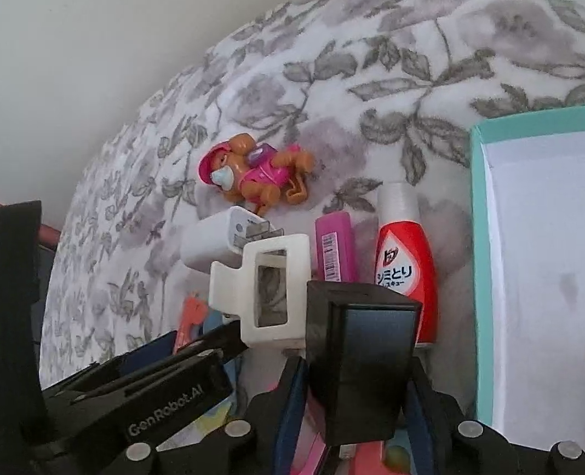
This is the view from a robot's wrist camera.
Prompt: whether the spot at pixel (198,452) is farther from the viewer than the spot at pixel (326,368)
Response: No.

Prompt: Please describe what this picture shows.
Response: The picture shows black gripper parts above a cluster of small, colourful items on a patterned cloth, beside a white object with a teal edge.

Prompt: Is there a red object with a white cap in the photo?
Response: Yes, a red object with a white cap is visible.

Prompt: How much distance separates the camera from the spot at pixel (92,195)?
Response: Approx. 57.8 cm.

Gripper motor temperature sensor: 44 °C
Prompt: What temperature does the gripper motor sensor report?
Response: 44 °C

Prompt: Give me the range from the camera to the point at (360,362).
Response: Approx. 9.6 cm.

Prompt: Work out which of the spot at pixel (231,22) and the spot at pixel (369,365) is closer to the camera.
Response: The spot at pixel (369,365).

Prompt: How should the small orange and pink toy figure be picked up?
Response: Gently, by its body.

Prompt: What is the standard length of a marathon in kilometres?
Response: A standard marathon is 42.195 kilometres long.

